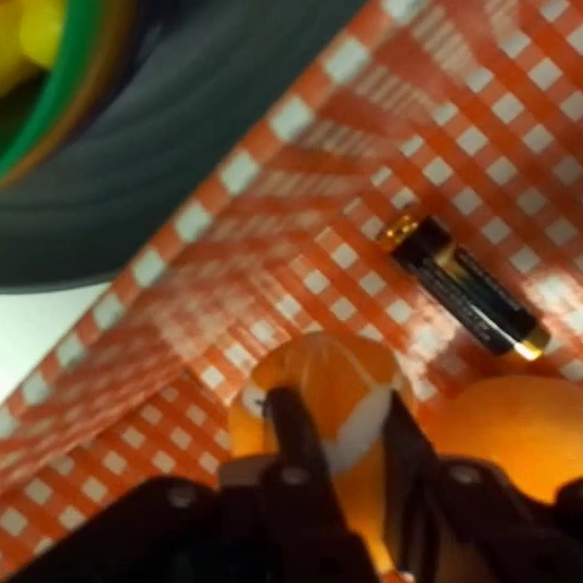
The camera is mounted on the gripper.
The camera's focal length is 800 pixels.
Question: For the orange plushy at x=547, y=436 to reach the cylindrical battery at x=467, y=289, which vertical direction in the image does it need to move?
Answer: Up.

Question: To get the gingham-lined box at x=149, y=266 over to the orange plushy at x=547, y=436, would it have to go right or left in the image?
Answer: Right.

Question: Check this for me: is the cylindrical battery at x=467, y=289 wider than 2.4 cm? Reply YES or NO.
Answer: NO.

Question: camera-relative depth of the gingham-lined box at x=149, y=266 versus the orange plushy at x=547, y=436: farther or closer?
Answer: Closer.

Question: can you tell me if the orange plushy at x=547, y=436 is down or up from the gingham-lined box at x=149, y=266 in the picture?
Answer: Down.

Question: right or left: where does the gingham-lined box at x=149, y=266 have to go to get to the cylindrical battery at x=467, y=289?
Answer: Right.

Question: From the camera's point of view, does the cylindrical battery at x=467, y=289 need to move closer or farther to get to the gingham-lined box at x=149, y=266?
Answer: Closer.

